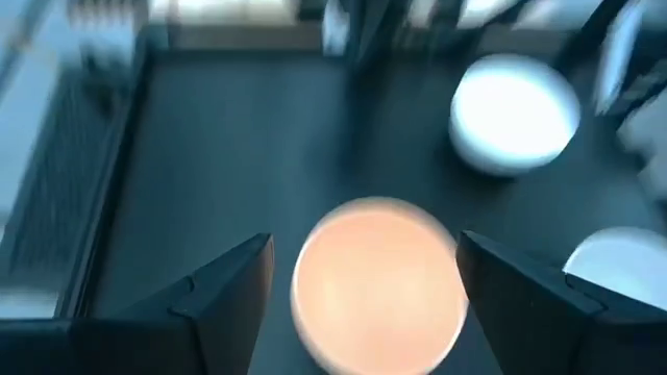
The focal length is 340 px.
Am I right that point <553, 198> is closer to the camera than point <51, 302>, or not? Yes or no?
No

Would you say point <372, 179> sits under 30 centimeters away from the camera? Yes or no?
No

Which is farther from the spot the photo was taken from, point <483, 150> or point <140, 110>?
point <140, 110>

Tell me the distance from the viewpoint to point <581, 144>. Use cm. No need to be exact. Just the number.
52

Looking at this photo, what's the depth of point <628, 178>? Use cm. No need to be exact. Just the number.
49

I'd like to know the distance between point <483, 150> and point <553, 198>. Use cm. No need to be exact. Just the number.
14

